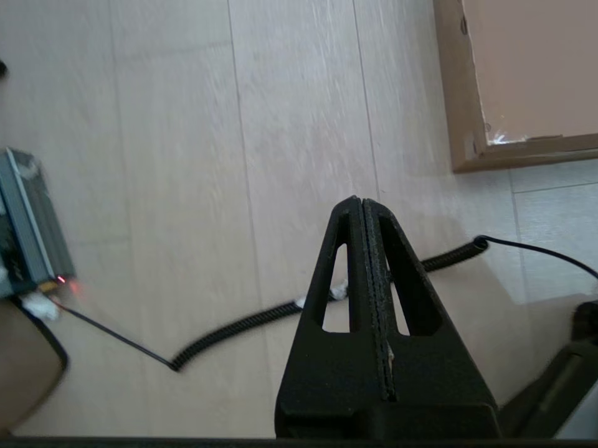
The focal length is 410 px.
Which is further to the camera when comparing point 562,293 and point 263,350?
point 263,350

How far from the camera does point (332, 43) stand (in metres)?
0.61

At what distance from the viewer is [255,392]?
648mm

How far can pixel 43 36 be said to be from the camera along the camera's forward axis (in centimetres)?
70.9

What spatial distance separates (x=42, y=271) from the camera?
662mm

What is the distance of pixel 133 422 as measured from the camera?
26.89 inches

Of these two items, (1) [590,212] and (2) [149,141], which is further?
(2) [149,141]

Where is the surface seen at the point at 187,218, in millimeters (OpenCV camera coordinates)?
(-180, -10, 671)

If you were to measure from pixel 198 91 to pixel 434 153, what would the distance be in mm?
382

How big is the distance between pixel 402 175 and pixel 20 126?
2.122ft

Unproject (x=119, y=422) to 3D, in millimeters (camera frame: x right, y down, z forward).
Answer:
(-299, 332, 687)

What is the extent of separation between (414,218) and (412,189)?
0.143 ft

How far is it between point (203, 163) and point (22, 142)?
325mm

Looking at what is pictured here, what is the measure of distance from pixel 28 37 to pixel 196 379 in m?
0.64

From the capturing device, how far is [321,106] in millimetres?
618

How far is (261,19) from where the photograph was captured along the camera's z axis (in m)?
0.64

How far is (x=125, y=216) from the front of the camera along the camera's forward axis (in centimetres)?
69.4

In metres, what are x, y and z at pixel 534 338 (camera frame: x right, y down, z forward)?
(0.340, 0.166, 0.557)

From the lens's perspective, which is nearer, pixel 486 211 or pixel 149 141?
pixel 486 211

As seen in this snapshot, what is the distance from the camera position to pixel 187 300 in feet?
2.20

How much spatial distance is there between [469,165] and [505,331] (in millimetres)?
248
